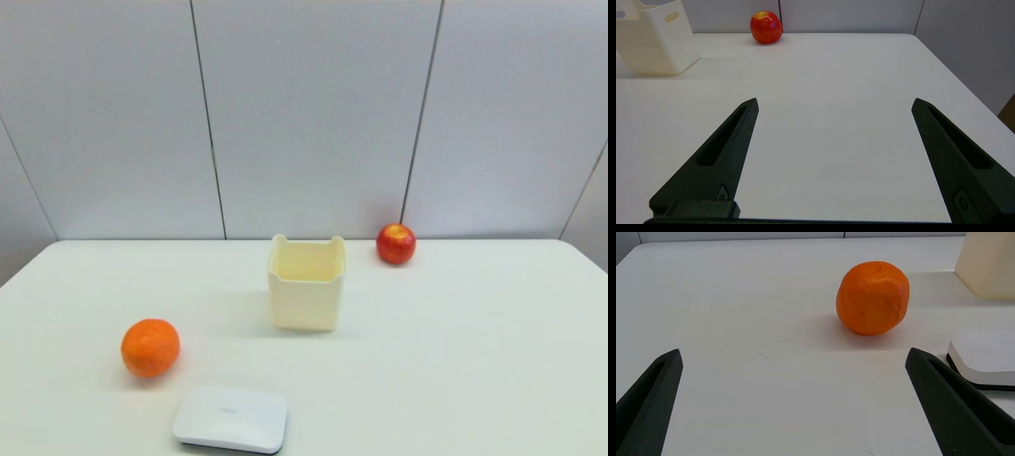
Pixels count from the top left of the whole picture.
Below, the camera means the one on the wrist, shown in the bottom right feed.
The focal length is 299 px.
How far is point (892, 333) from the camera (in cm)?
34.0
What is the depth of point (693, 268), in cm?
48.8
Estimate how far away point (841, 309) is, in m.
0.320
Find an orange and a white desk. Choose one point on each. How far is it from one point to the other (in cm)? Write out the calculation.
Orange: at (873, 297), depth ≈ 29.0 cm
White desk: at (735, 393), depth ≈ 27.4 cm
Offset in the image plane ≈ 16.1 cm
Depth offset = 29.0 − 27.4 = 1.6 cm
Distance = √(offset in the image plane² + depth offset²) = √(16.1² + 1.6²) = 16.2 cm
